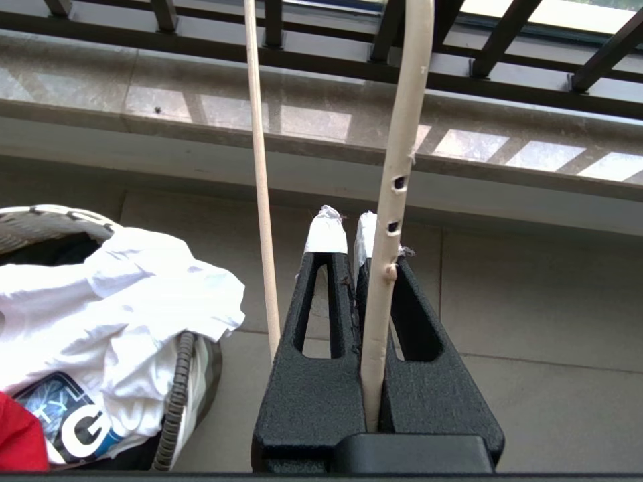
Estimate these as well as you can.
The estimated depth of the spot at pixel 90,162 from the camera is 69.3 cm.
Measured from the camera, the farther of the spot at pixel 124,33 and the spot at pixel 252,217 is the spot at pixel 252,217.
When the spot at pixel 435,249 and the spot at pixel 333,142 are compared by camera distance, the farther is the spot at pixel 435,249.
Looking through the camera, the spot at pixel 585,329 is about 78.0 cm away.
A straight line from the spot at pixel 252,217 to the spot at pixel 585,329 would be 62.5 cm long.
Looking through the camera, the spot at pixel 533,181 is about 57.3 cm away.
